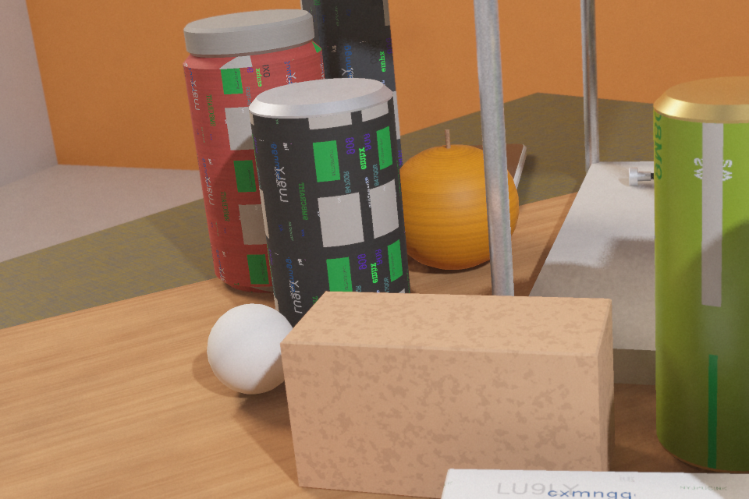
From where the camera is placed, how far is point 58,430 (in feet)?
1.523

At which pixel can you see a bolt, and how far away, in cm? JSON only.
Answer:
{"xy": [639, 176], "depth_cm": 66.1}

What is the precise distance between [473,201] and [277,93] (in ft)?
0.423

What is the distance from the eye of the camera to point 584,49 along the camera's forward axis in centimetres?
69.8

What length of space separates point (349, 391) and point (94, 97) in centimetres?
408.0

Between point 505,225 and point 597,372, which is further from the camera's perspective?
point 505,225

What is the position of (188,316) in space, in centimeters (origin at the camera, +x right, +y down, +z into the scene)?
(-9.9, 3.6, 57.4)

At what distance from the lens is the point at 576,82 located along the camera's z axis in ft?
11.028

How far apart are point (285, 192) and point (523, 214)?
246 mm

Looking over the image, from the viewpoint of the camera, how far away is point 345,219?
0.477 metres

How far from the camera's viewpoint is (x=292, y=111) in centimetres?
46.4

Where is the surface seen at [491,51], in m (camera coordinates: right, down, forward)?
(0.045, -0.077, 0.420)

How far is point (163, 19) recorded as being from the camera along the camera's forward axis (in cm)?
398.4

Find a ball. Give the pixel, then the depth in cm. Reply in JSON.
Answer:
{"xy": [248, 348], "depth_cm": 45.7}

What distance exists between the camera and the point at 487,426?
369 mm

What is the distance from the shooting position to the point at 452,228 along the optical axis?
0.567m

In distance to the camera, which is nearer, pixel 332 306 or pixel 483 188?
pixel 332 306

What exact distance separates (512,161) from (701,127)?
435 mm

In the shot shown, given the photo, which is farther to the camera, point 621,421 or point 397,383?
point 621,421
